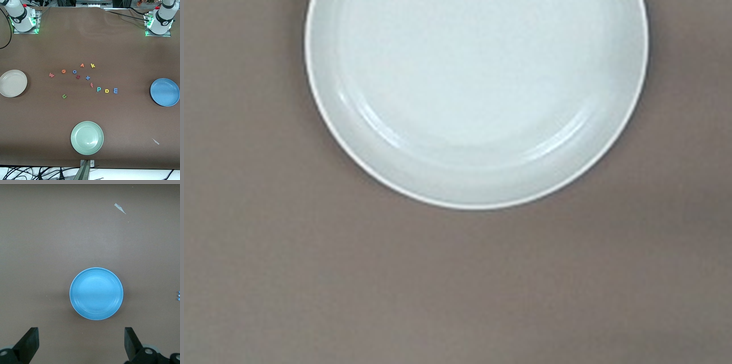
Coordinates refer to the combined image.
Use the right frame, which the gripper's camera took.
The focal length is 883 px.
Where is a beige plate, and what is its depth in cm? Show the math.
Pixel: (480, 43)
Endpoints: (305, 42), (648, 42)
Span in the image = 648 - 305 = 343 px
True span ~ 19.9 cm
Distance from the camera = focal length * true span / span in the image = 883 * 19.9 / 343 = 51.2 cm
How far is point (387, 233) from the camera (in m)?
0.575
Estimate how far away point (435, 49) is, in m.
0.528
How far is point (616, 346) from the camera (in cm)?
61.6
